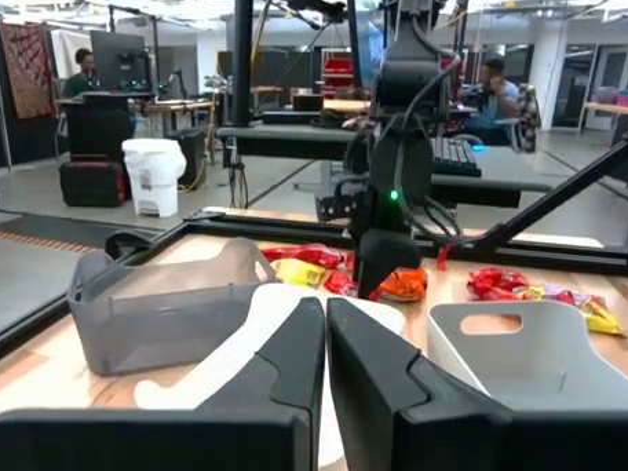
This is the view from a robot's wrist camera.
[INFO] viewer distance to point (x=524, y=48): 4290 millimetres
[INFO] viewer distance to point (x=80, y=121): 4007 millimetres
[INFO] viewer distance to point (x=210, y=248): 734 millimetres
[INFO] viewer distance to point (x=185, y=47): 4911 millimetres
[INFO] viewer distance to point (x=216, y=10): 4738 millimetres
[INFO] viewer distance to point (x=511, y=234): 699 millimetres
